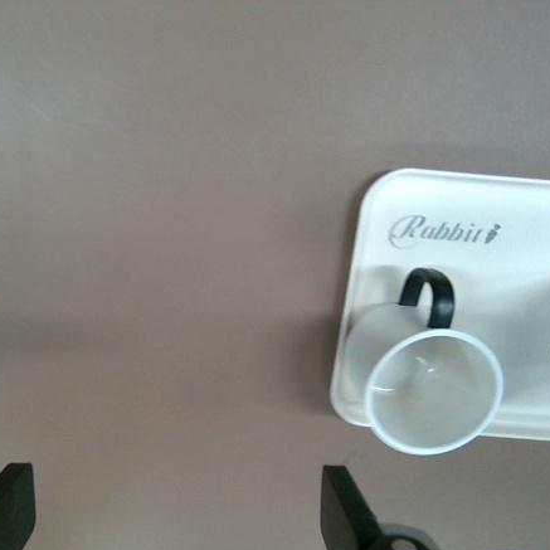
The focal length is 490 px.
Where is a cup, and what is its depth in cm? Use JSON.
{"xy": [426, 378], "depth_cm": 42.6}
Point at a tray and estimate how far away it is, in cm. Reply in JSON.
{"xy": [519, 244], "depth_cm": 39.2}
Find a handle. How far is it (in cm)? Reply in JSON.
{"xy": [443, 307], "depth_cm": 33.1}
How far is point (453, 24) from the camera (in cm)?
35.0
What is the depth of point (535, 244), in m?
0.392
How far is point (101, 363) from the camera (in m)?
0.431
